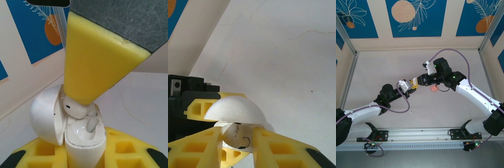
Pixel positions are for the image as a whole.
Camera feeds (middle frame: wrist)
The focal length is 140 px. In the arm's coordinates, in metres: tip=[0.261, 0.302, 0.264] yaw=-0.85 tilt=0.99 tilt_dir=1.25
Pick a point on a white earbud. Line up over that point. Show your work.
White earbud: at (239, 135)
Where the gripper would land: (237, 133)
Offset right in the picture ~ 0.004 m
Offset up in the picture ~ -0.002 m
Picture right, in the arm's axes = (cos(yaw), sin(yaw)) = (cos(-0.85), sin(-0.85)) = (0.660, -0.751)
Picture up, in the arm's axes = (-sin(yaw), cos(yaw)) = (0.751, 0.660)
Move = offset right * picture right + offset up * picture up = 0.004 * (0.660, -0.751) + (-0.002) * (0.751, 0.660) = (0.001, -0.004) m
Goal = tip + move = (0.261, 0.302) + (0.001, -0.004) = (0.262, 0.298) m
Length of the move = sqrt(0.001**2 + (-0.004)**2) = 0.004 m
Already lined up (within 0.02 m)? 0.004 < 0.02, so yes
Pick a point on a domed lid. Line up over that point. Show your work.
Domed lid: at (235, 110)
Where the gripper would land: (237, 133)
Offset right in the picture ~ 0.008 m
Offset up in the picture ~ 0.013 m
Picture right, in the arm's axes = (cos(yaw), sin(yaw)) = (cos(-0.85), sin(-0.85)) = (0.660, -0.751)
Picture up, in the arm's axes = (-sin(yaw), cos(yaw)) = (0.751, 0.660)
Move = offset right * picture right + offset up * picture up = 0.008 * (0.660, -0.751) + 0.013 * (0.751, 0.660) = (0.015, 0.003) m
Goal = tip + move = (0.261, 0.302) + (0.015, 0.003) = (0.276, 0.305) m
Length of the move = sqrt(0.015**2 + 0.003**2) = 0.015 m
Already lined up (within 0.02 m)? 0.015 < 0.02, so yes
